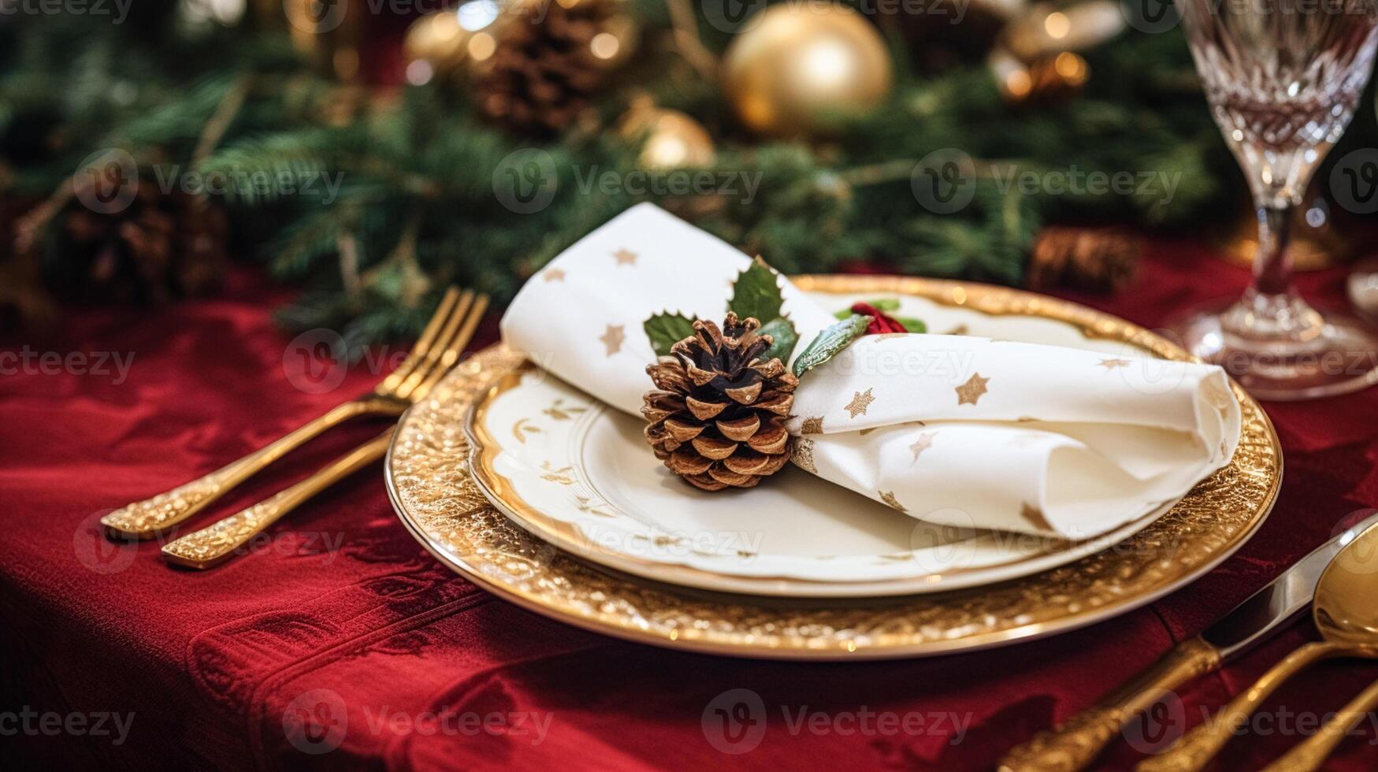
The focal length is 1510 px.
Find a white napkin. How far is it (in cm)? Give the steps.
Position in the image: (899, 391)
Endpoints: (518, 292), (1223, 463)
Apparent size = √((1223 - 518)² + (463 - 292)²) = 725 px
Physical size ≈ 24.3 cm
Depth = focal length × physical size / apparent size = 1510 × 24.3 / 725 = 50.6 cm
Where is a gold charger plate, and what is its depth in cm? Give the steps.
Position in the image: (820, 621)
Endpoints: (414, 531), (1268, 510)
Apparent size = √((1268 - 414)² + (531 - 510)²) = 854 px
Physical size ≈ 26.7 cm
Depth = focal length × physical size / apparent size = 1510 × 26.7 / 854 = 47.2 cm
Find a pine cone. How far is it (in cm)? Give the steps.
Position in the image: (721, 407)
Endpoints: (719, 490), (729, 313)
Apparent size = √((729 - 719)² + (490 - 313)²) = 177 px
Physical size ≈ 6.3 cm
Depth = focal length × physical size / apparent size = 1510 × 6.3 / 177 = 53.7 cm
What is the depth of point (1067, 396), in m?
0.488
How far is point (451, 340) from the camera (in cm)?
72.9
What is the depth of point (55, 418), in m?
0.694
